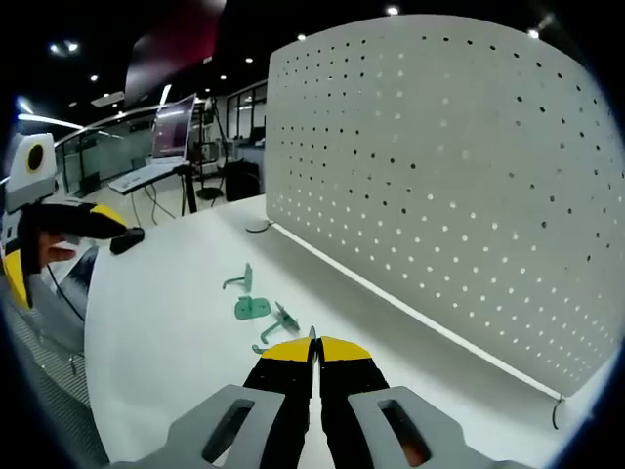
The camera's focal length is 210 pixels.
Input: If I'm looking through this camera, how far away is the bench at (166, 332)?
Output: 7.2 inches.
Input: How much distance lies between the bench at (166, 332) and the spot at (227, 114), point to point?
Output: 252.3 inches.
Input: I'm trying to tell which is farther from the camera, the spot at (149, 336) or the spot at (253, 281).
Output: The spot at (253, 281).
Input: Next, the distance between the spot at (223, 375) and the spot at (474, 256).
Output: 11.0 inches.
